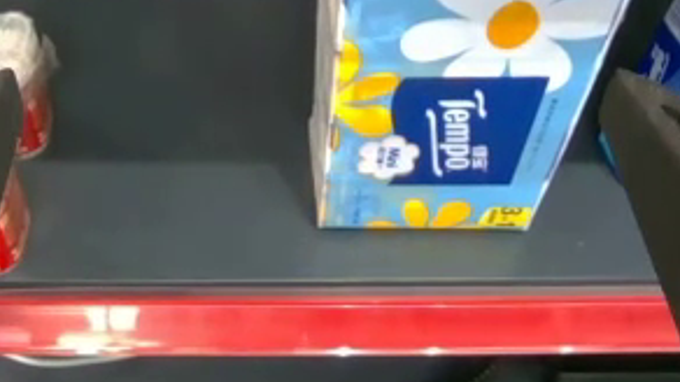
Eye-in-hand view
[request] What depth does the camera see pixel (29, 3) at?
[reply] 23.9 in
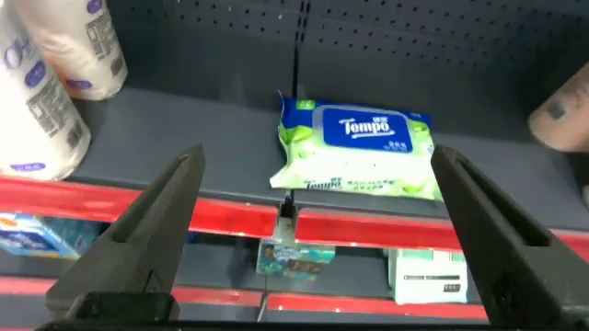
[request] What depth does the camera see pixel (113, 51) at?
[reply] 13.6 in
